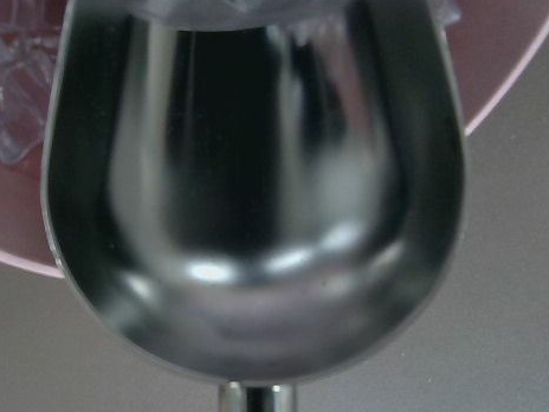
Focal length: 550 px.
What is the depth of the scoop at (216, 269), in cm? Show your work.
Real span ~ 8.2 cm
Edges: (62, 269), (441, 269)
Apparent span = 441 - 62 = 379 px
Distance = focal length * real span / apparent span = 550 * 8.2 / 379 = 11.9 cm
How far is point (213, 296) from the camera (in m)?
0.125
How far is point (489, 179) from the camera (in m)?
0.243
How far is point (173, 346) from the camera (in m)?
0.119
